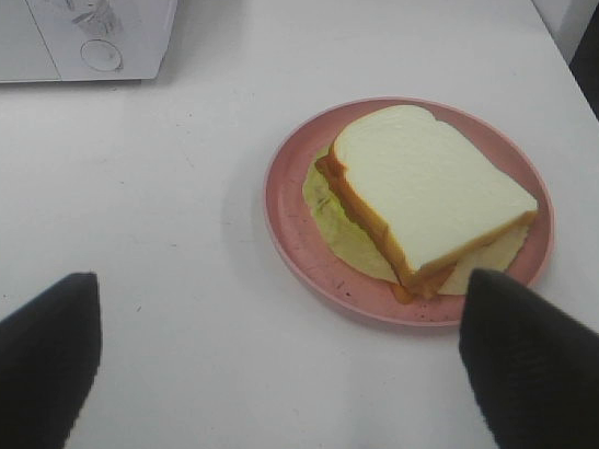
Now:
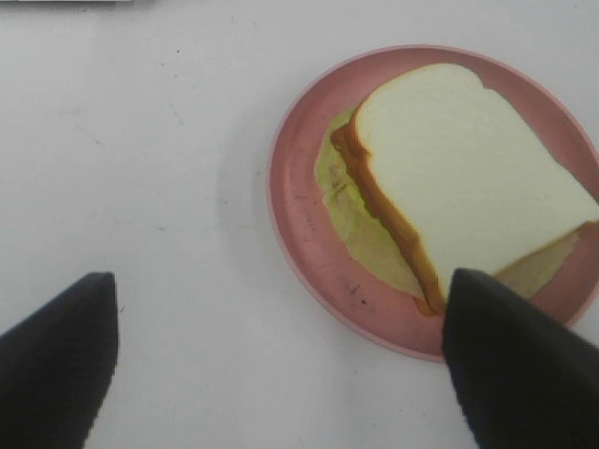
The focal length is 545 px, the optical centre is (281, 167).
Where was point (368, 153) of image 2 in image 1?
[345, 168]
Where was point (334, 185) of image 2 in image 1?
[319, 201]
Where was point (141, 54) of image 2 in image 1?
[160, 117]
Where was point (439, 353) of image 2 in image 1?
[415, 333]
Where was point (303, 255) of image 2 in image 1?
[295, 259]
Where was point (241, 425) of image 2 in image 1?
[242, 401]
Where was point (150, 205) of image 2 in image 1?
[165, 228]
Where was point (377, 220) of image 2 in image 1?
[355, 224]
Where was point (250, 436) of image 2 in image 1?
[250, 410]
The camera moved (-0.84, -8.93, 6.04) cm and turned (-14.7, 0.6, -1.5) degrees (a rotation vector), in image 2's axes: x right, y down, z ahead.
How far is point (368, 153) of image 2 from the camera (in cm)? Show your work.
In image 1: (345, 168)
Lens distortion: small
Without the rotation = (345, 168) rotated by (14.7, -0.6, 1.5) degrees = (343, 27)
Parallax in y = 27 - 153 = -126 px
Pixels from centre = 27 - 167 = -140 px
Depth = (focal length * move down - pixels from centre * move ahead) / parallax = (545 * (-8.93) - (-140) * 6.04) / (-126) = (-4866.85 - (-845.6)) / (-126) = -4021.25 / (-126) = 31.9 cm
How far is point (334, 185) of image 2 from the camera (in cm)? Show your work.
In image 1: (319, 201)
Lens distortion: small
Without the rotation = (319, 201) rotated by (14.7, -0.6, 1.5) degrees = (315, 61)
Parallax in y = 61 - 185 = -124 px
Pixels from centre = 61 - 167 = -106 px
Depth = (focal length * move down - pixels from centre * move ahead) / parallax = (545 * (-8.93) - (-106) * 6.04) / (-124) = (-4866.85 - (-640.24)) / (-124) = -4226.61 / (-124) = 34.1 cm
